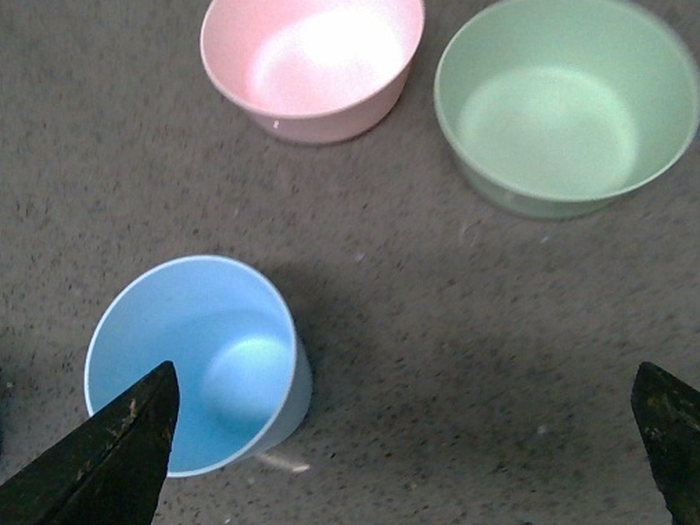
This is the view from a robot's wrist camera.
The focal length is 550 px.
In this picture, how far from the camera is the surface at <139, 353> (centimetres)? Digits only. -> 21.2
Does the surface at <232, 89> lie farther from the camera than the surface at <681, 92>? (Y/N) -> Y.
Distance of the surface at <585, 186> from the lens (centimetres)? Digits only. -> 27.6
How far from the camera would you say the surface at <341, 299> is (centimetres)? Digits only. -> 27.5
Please report the distance between the lens and the surface at <103, 132>. Measure in centimetres. Digits only. -> 33.5
Depth reading at the surface at <273, 491> (centimetres)? Digits only. -> 24.8
Distance between the surface at <103, 132> and the surface at <232, 89> please
Measure in centimetres. Digits only. -> 9.6
